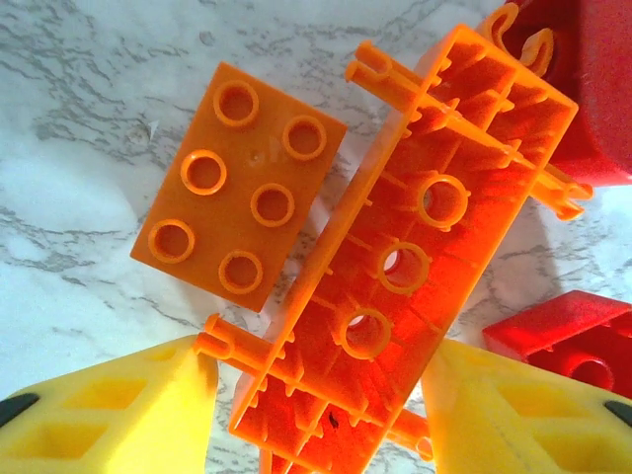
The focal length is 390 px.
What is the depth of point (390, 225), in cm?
9.1
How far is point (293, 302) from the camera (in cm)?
8.8
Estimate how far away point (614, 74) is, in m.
0.081
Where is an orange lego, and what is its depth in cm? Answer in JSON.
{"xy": [229, 211], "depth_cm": 8.4}
